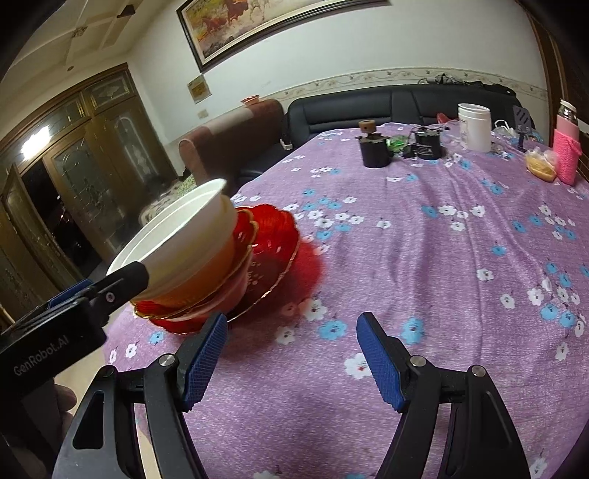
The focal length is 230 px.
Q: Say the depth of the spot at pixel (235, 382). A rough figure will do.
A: That's 169 mm.
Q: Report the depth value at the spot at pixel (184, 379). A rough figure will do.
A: Around 66 mm.
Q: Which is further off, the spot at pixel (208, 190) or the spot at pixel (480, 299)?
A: The spot at pixel (208, 190) is deeper.
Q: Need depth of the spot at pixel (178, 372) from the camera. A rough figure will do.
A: 69 mm or so.
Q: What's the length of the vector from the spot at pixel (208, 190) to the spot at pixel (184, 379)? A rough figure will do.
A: Somewhere around 208 mm.
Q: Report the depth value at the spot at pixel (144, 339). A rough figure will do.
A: The depth is 229 mm.
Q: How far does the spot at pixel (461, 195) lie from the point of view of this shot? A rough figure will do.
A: That's 258 mm.
